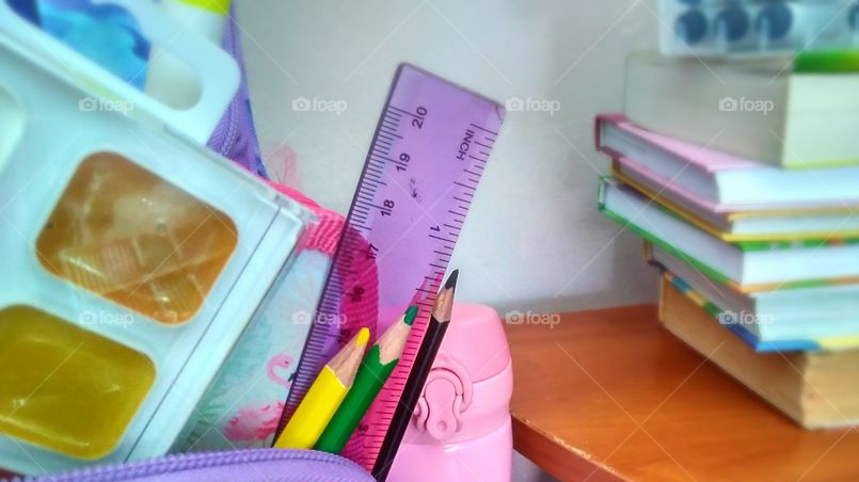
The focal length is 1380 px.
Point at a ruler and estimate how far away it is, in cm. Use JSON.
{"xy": [403, 227], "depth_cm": 33.8}
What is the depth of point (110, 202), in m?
0.290
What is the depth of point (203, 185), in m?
0.291
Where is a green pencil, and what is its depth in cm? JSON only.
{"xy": [367, 384], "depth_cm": 30.9}
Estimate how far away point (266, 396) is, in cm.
31.2
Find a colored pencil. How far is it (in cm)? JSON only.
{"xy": [416, 379], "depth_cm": 31.6}
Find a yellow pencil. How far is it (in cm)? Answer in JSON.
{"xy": [324, 396], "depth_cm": 30.4}
